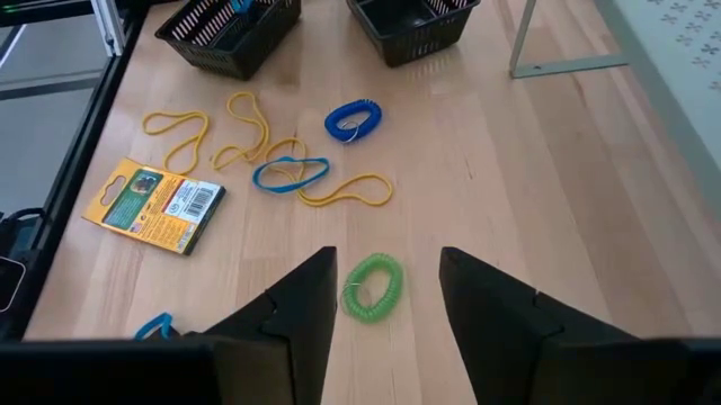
**Depth of the green coil near x=372, y=285 from the viewer?
[A] 12 inches [B] 7 inches [C] 2 inches [D] 4 inches**
[A]

**For alignment with the green coil near x=372, y=285, how should the TCP move across and up or down in its own frame?
[A] left: 0 inches, down: 4 inches [B] left: 0 inches, up: 4 inches**
[A]

